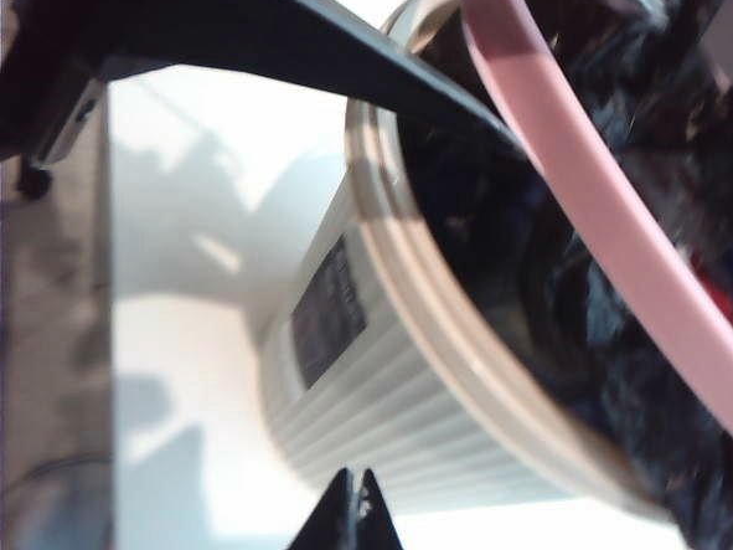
Prompt: Robot, is the crinkled black garbage bag at pixel (x=703, y=153) under 450 mm from your finger tips? Yes or no?
Response: Yes

